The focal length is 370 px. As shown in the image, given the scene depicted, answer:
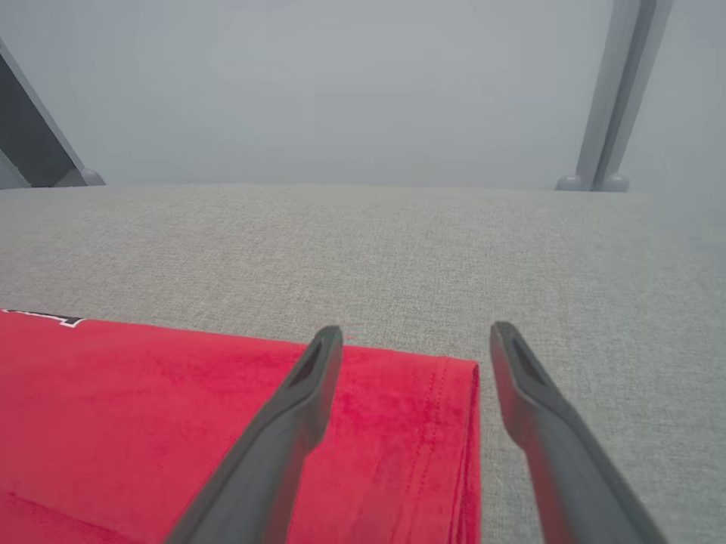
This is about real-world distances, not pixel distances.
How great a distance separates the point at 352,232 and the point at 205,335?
0.13 m

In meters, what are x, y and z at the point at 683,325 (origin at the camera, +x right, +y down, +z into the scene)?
(0.177, 0.029, 0.182)

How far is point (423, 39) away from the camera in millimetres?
523

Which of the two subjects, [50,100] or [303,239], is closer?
[303,239]

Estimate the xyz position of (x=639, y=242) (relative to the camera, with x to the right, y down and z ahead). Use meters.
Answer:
(0.195, -0.022, 0.243)

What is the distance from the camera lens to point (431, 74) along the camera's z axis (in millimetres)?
547

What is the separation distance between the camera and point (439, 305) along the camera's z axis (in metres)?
0.22

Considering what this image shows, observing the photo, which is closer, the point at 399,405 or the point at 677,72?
the point at 399,405

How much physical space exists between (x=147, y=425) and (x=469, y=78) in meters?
0.56

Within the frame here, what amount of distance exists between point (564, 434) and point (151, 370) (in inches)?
7.83

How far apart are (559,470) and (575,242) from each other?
0.768ft

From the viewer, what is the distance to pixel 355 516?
12.8cm

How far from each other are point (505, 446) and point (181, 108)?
76.2 cm

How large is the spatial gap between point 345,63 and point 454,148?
0.20 m

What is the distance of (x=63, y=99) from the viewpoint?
29.96 inches

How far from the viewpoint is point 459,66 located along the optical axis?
0.53 m

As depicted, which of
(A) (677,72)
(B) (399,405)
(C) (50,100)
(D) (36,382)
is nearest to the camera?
(B) (399,405)

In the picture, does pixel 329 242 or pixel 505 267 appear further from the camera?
pixel 329 242

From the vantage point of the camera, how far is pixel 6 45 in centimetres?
72.7

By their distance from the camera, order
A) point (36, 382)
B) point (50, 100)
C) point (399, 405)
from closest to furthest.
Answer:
point (399, 405), point (36, 382), point (50, 100)

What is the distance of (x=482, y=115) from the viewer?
1.837ft

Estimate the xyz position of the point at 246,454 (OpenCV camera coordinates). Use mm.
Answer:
(-21, 33, 68)

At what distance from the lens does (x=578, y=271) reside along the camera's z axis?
226mm
